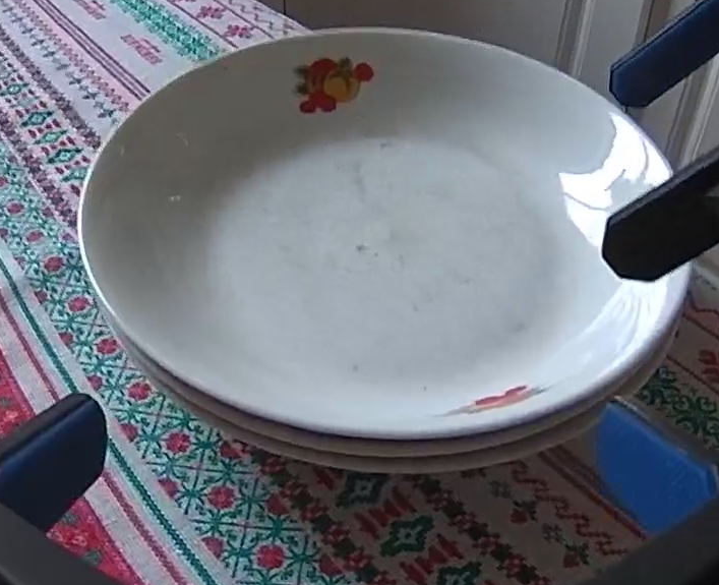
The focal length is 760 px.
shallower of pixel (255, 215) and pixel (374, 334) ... Pixel (374, 334).
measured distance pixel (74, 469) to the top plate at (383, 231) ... 14.9 centimeters.
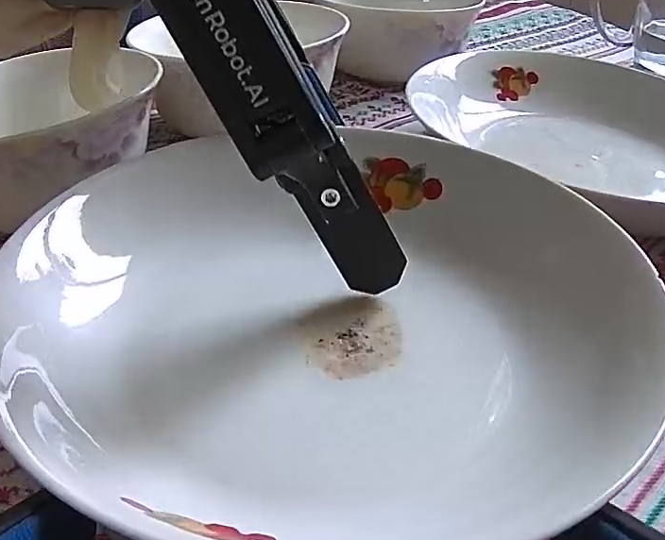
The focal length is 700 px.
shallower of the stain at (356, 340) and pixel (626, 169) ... The stain at (356, 340).
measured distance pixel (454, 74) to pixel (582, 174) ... 8.9 centimeters.
